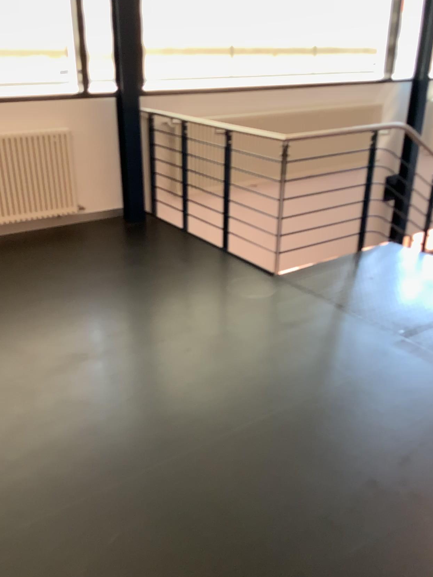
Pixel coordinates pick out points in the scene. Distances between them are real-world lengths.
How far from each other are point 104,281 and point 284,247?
1344mm

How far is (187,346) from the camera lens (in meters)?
3.05

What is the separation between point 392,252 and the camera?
4463mm

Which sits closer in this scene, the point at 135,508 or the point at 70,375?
the point at 135,508

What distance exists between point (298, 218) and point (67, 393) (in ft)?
7.30

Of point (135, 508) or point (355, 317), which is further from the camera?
point (355, 317)

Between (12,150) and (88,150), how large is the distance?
0.69 m

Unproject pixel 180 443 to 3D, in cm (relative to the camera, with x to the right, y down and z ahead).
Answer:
(-15, 65, 231)

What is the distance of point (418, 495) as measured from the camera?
2047mm

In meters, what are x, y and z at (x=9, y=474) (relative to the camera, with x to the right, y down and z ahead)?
(-0.80, 0.72, 2.12)

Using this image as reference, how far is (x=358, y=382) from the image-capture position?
2746 mm

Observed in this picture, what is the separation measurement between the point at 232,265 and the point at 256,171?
737 mm

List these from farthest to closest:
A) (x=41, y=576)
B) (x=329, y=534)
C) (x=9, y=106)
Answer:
(x=9, y=106), (x=329, y=534), (x=41, y=576)

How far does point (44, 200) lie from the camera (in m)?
4.78

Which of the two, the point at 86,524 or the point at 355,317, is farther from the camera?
the point at 355,317

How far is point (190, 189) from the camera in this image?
15.7ft

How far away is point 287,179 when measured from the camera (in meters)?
3.95

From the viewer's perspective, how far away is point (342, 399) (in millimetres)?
2618

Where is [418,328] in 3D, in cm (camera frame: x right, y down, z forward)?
(120, 24, 328)

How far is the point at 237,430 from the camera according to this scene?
94.4 inches

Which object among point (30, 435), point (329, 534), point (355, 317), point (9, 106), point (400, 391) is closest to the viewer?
point (329, 534)

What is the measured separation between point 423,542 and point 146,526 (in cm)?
94

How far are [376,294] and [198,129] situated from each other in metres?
2.00
